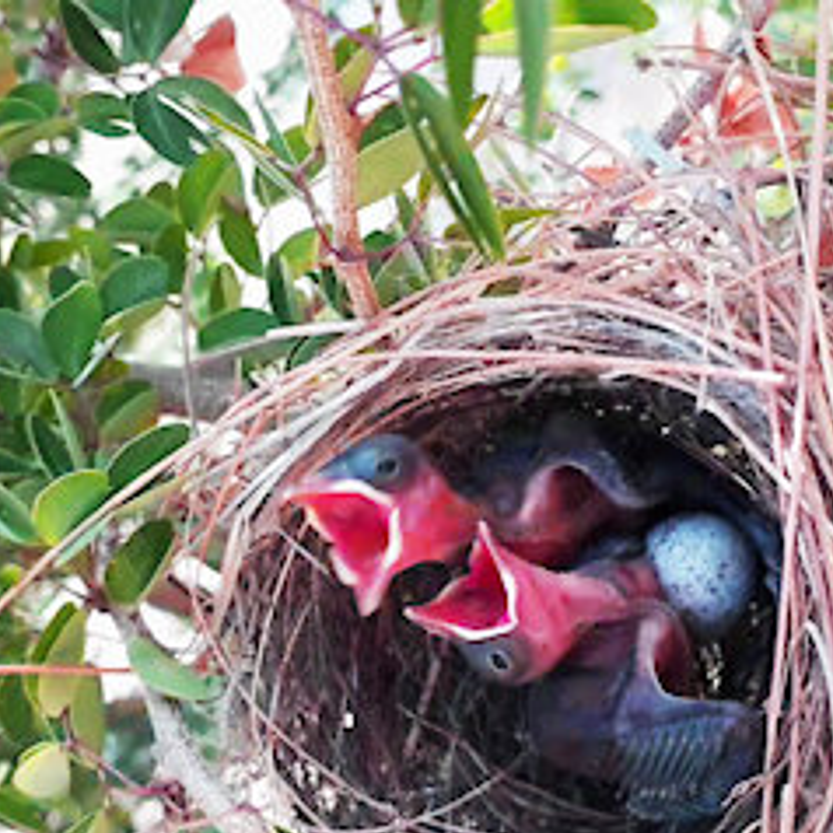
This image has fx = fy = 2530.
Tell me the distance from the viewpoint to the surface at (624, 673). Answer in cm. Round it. It's about 44 cm away.
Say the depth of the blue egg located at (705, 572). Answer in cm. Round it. 45 cm.
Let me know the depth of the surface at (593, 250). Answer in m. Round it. Estimated at 0.41 m.
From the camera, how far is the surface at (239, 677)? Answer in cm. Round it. It's 40 cm away.
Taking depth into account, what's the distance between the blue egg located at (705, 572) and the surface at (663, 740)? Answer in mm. It comes to 37 mm.
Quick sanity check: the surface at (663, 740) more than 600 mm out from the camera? No.
